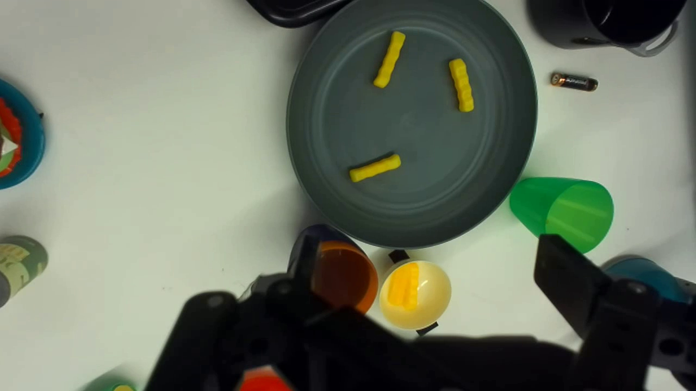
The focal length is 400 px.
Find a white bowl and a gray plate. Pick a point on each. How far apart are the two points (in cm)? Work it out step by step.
White bowl: at (435, 290), depth ≈ 45.1 cm
Gray plate: at (418, 125), depth ≈ 41.3 cm
Offset in the image plane ≈ 18.2 cm
Depth offset = 45.1 - 41.3 = 3.8 cm
Distance = sqrt(offset in the image plane^2 + depth offset^2) = sqrt(18.2^2 + 3.8^2) = 18.6 cm
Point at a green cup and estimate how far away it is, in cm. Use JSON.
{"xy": [578, 214], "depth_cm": 42.9}
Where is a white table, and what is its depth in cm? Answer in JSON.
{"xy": [179, 190], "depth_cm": 38.4}
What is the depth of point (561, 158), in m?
0.464
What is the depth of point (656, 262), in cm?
53.7
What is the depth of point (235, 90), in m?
0.371
